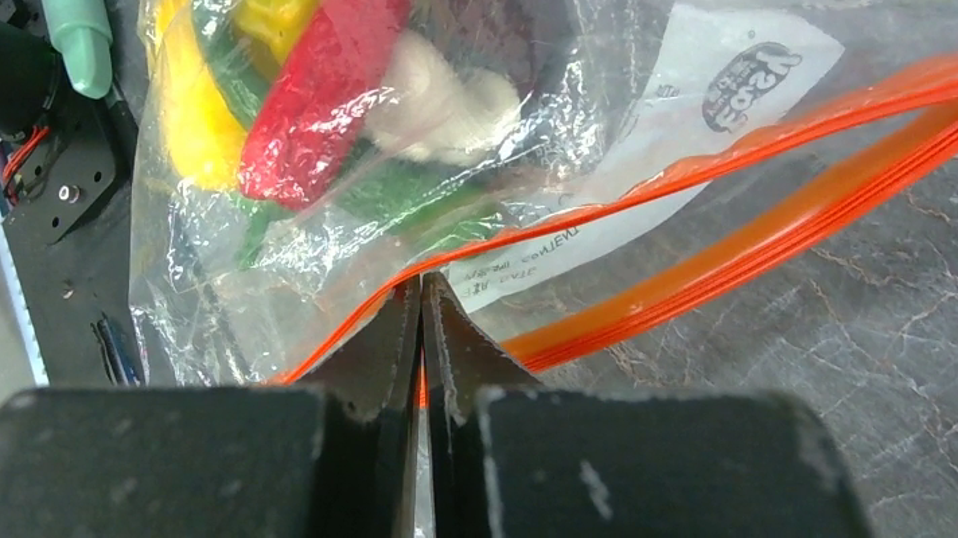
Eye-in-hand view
A gripper sweeps horizontally across the image from the left edge to the right edge. Which does it pass first, the red pepper at <322, 94> or the orange zip strip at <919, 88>?
The red pepper.
If the orange zip strip and the red pepper at <322, 94> are sorted by x with reverse=True, which ends up last, the orange zip strip or the red pepper at <322, 94>?
The red pepper.
